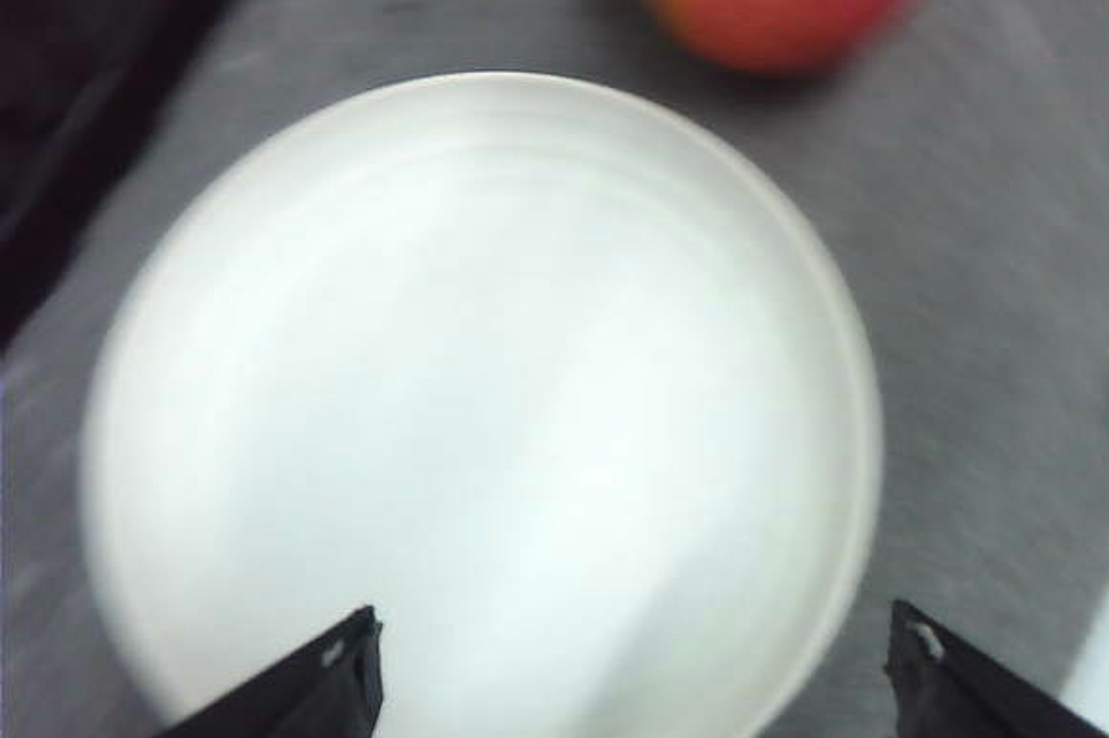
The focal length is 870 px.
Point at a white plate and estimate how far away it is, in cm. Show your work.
Pixel: (494, 366)
Endpoints: (160, 247), (813, 665)
Span in pixels = √((813 - 160)² + (665 - 247)²) = 775 px
Physical span ≈ 21.1 cm
Depth = focal length · physical span / span in pixels = 870 · 21.1 / 775 = 23.7 cm
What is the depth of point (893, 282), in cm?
24.8
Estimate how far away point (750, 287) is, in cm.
24.5
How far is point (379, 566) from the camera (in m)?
0.241
